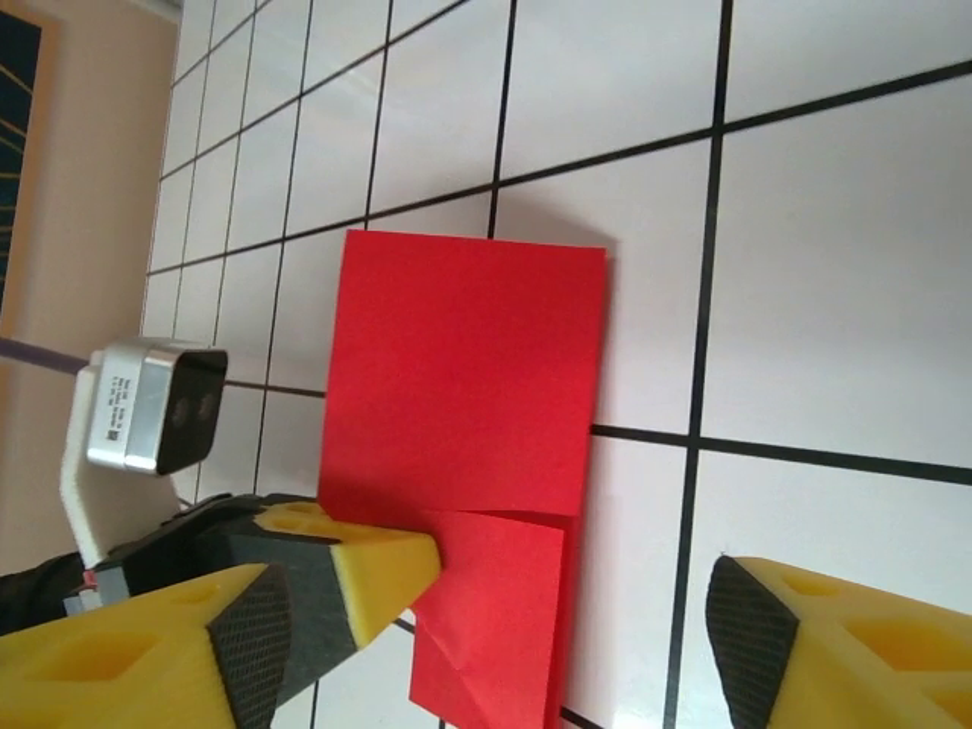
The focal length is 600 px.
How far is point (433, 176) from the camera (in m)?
0.29
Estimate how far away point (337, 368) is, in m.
0.22
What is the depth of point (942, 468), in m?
0.14
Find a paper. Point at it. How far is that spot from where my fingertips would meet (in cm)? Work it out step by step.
Where the fingertips would meet: at (498, 592), depth ≈ 9.3 cm
Paper: at (463, 372), depth ≈ 21.3 cm
Forward = object depth - fingertip depth = 21.3 - 9.3 = 12.0 cm
Right of the fingertips ≈ -1.0 cm
Down from the fingertips ≈ -3.4 cm
Straight-line distance = √(forward² + right² + down²) = √(12.0² + (-1.0)² + (-3.4)²) = 12.5 cm
